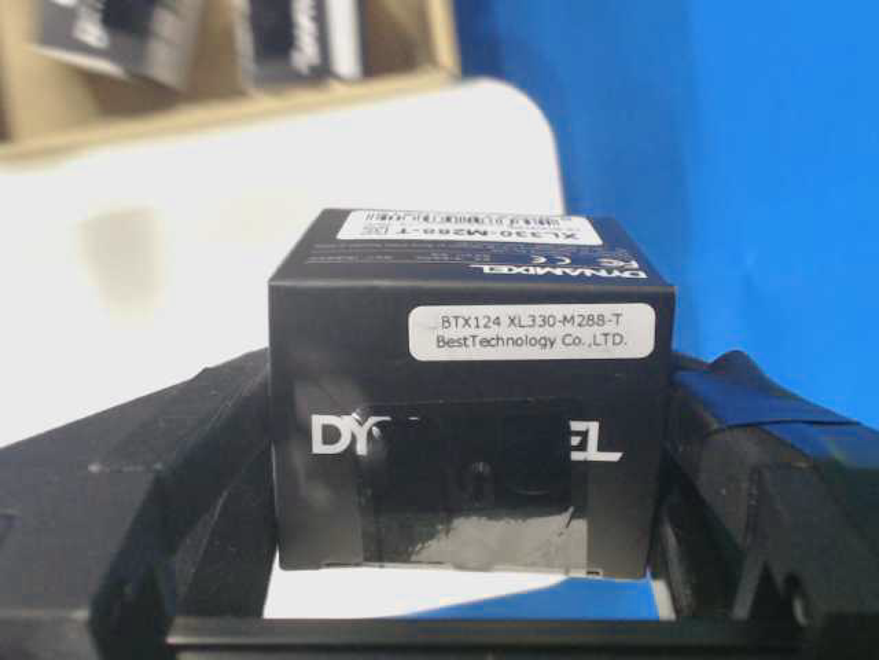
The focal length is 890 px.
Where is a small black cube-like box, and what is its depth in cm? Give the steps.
Pixel: (471, 360)
Edges: (272, 386), (664, 398)
Size in the image = sqrt((664 - 272)^2 + (398 - 386)^2) = 392 px
Physical size ≈ 5.5 cm
Distance from the camera = focal length * physical size / size in the image = 890 * 5.5 / 392 = 12.5 cm
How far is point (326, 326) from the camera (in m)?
0.12
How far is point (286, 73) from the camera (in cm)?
34.0
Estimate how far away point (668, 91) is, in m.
0.41
